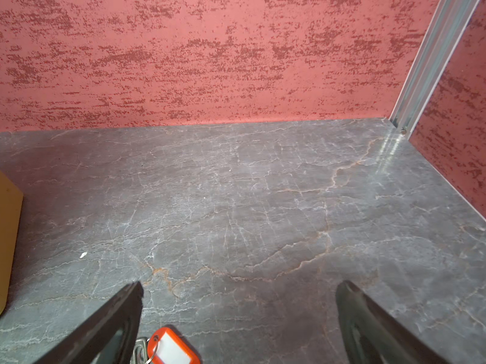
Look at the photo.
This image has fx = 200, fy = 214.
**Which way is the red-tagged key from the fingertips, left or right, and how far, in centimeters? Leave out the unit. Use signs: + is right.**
-5.0

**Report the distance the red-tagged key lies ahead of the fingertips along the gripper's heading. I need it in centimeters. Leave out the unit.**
2.4

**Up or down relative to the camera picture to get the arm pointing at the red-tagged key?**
down

